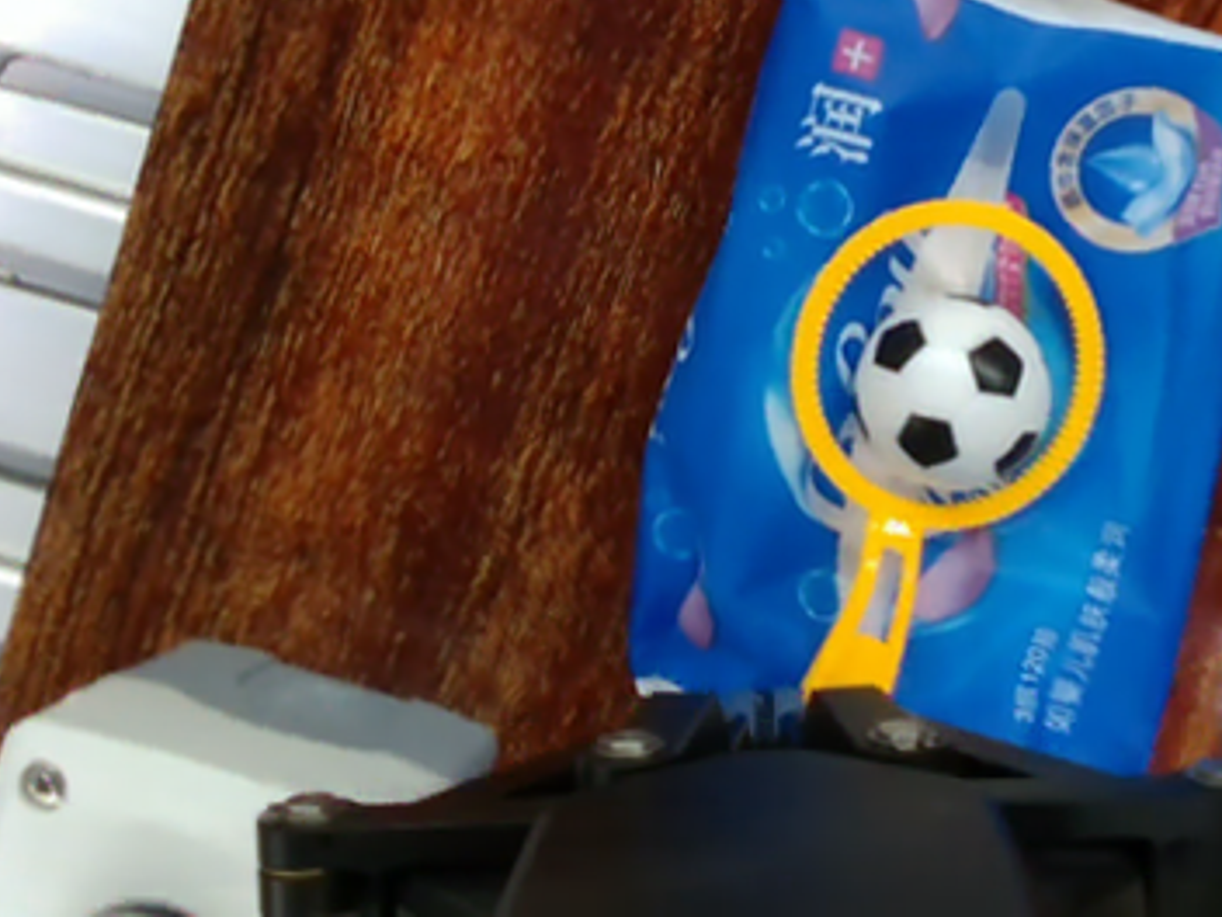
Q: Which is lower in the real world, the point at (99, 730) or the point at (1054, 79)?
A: the point at (1054, 79)
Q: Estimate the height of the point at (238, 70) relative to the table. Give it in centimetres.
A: 0.0 cm
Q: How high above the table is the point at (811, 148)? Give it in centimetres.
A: 4.7 cm
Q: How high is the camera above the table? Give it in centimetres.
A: 32.8 cm
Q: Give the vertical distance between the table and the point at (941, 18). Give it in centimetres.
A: 4.3 cm
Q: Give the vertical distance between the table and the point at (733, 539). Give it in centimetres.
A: 4.4 cm
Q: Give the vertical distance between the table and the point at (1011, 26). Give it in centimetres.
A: 4.1 cm
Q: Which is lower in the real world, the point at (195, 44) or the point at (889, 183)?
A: the point at (195, 44)
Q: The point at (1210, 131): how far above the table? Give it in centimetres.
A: 4.0 cm
